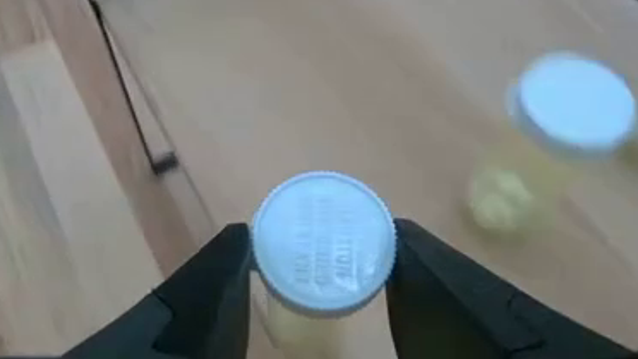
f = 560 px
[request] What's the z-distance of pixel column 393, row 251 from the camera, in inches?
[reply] 3.9
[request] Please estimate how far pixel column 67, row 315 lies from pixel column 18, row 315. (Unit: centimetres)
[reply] 3.0
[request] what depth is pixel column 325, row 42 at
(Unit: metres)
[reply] 0.221
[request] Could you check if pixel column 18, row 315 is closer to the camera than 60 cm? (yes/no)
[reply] yes
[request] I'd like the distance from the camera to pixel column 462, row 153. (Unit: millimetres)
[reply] 199
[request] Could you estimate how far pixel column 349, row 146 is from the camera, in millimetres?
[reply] 199
